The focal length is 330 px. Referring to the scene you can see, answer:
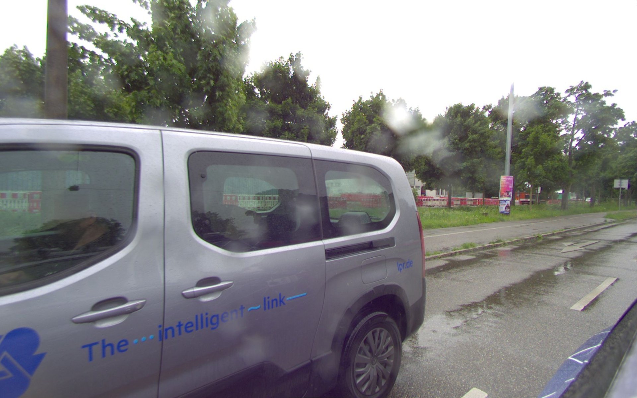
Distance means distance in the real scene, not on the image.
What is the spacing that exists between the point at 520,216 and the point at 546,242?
12719 millimetres

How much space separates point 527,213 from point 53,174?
28.1m

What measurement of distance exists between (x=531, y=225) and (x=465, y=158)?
1508 cm

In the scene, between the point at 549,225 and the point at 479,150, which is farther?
the point at 479,150

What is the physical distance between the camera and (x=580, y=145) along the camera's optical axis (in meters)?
32.3

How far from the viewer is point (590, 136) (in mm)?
31171

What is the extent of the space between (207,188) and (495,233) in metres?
14.2

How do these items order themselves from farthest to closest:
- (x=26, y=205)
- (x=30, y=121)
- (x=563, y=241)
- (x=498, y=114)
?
(x=498, y=114) → (x=563, y=241) → (x=30, y=121) → (x=26, y=205)

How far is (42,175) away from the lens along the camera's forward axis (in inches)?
48.5

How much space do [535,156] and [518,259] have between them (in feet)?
77.9

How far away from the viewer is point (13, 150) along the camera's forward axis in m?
1.09

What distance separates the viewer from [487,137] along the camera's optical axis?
31.9 metres

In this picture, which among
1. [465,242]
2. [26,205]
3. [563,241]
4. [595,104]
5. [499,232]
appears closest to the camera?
[26,205]

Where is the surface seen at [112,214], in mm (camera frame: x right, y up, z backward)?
(-767, -71, -1250)

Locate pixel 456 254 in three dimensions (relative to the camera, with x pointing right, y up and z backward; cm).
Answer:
(376, -152, -871)

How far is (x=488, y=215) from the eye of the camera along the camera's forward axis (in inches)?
785

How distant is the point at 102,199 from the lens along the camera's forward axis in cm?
145

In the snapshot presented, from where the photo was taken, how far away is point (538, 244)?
10997mm

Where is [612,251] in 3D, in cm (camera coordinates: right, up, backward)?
(880, -160, -971)

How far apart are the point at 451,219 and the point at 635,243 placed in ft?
21.8

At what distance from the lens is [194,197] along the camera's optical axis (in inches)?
62.2

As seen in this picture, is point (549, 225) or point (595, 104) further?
point (595, 104)
